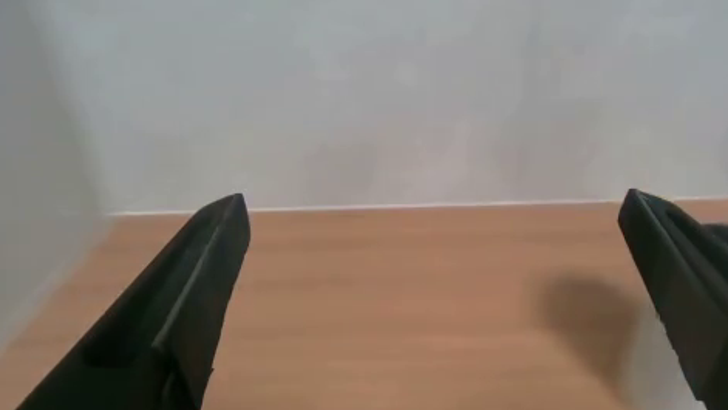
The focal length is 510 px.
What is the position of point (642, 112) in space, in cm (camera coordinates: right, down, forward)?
(49.4, -16.5, 85.8)

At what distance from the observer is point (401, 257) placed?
2.627 feet

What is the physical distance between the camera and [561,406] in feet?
1.748

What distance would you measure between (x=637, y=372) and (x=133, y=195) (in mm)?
886

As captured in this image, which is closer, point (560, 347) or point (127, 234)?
point (560, 347)

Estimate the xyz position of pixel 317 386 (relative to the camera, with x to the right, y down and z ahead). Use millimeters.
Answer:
(-54, 213, 582)

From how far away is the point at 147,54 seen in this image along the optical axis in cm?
83.8

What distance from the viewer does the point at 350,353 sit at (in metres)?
0.623

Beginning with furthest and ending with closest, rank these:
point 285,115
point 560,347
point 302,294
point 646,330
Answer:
point 285,115 > point 302,294 > point 560,347 > point 646,330

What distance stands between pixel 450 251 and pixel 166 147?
1.752 ft

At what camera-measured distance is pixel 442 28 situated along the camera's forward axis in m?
0.801

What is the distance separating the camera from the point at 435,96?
85.7 centimetres

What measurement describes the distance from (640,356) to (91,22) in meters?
0.901

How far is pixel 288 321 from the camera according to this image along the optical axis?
684 millimetres

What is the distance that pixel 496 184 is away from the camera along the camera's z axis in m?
0.939

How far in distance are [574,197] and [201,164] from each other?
0.705 m

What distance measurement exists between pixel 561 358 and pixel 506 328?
8.0 cm

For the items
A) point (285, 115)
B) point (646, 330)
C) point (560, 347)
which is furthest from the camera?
point (285, 115)

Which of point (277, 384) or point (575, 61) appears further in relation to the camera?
point (575, 61)

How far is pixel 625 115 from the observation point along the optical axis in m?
0.862

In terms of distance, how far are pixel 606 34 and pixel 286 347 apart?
0.691 metres

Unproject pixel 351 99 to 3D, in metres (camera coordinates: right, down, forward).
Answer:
(-0.019, -0.177, 0.863)

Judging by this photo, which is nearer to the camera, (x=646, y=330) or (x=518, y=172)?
(x=646, y=330)
